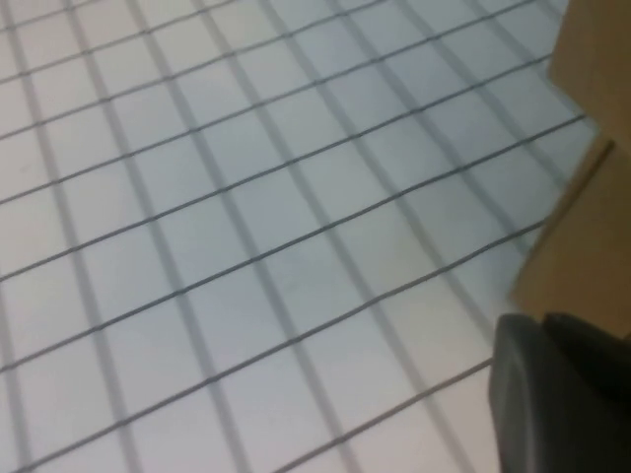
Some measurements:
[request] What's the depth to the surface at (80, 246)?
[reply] About 318 mm.
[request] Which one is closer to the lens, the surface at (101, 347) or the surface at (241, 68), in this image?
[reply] The surface at (101, 347).
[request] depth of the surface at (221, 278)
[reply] About 303 mm.
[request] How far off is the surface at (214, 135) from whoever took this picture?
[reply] About 357 mm.
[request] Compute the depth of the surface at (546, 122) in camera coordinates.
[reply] About 350 mm.
